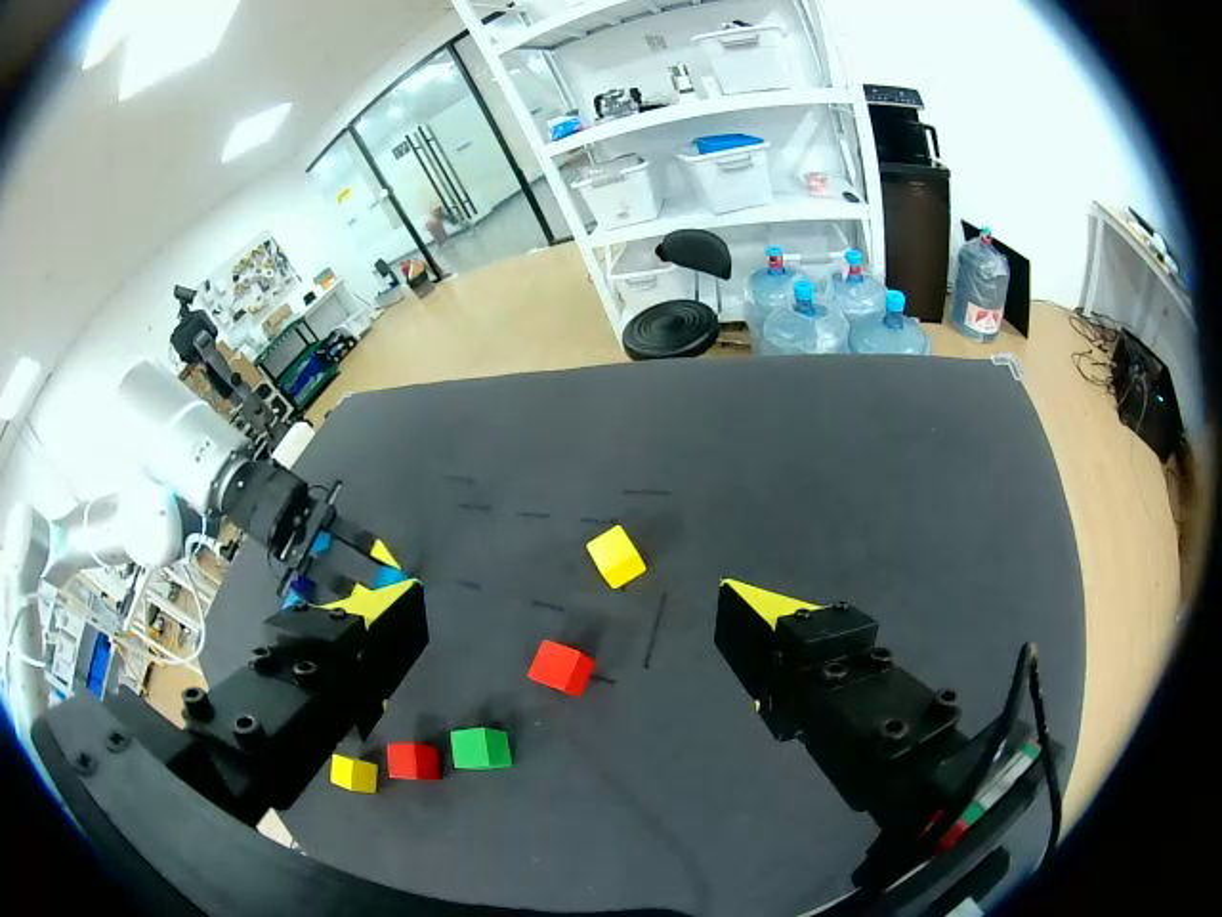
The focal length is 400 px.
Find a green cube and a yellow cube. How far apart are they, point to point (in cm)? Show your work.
Green cube: pixel (482, 749), depth ≈ 20.7 cm
Yellow cube: pixel (617, 558), depth ≈ 27.8 cm
Difference across the image ≈ 15.4 cm
Depth difference = 27.8 - 20.7 = 7.1 cm
Distance = sqrt(difference across the image^2 + depth difference^2) = sqrt(15.4^2 + 7.1^2) = 17.0 cm
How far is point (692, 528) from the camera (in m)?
0.304
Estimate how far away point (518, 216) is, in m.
3.313
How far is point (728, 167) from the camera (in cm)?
99.8
